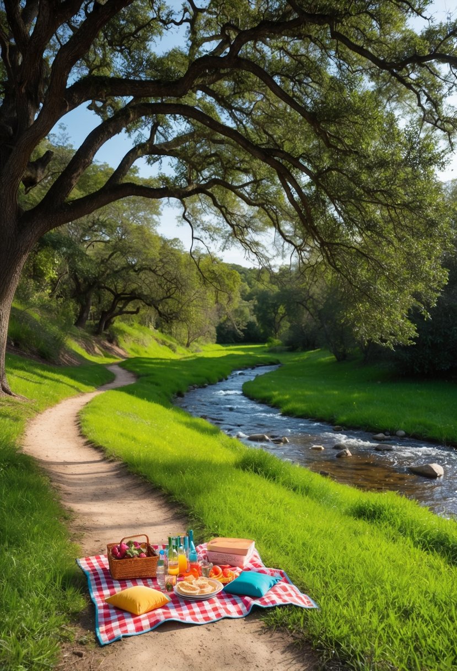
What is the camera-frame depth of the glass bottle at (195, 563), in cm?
469.1
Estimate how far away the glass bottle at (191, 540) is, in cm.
491.8
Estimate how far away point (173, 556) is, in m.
4.68
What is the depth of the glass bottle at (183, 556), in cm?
467.2
